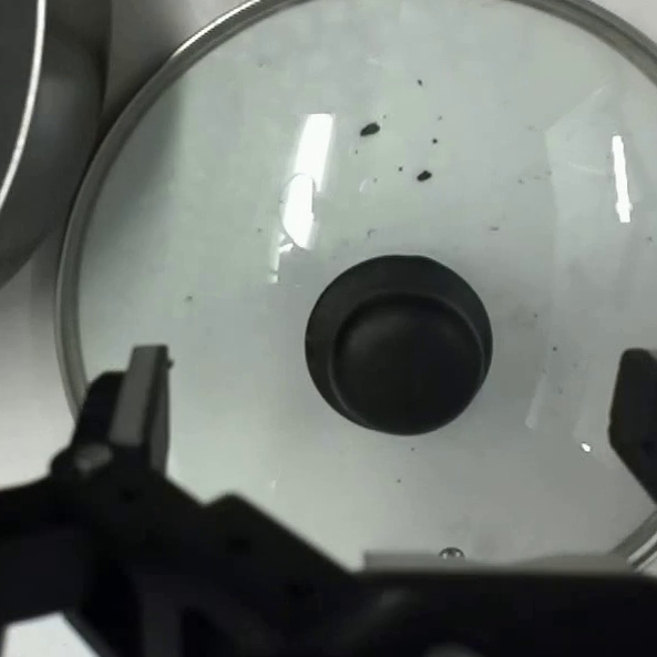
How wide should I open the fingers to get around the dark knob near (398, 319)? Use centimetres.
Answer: 6 cm
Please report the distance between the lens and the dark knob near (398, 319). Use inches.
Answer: 10 in
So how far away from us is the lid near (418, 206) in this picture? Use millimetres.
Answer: 292 mm
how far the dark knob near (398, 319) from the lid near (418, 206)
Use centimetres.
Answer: 5 cm
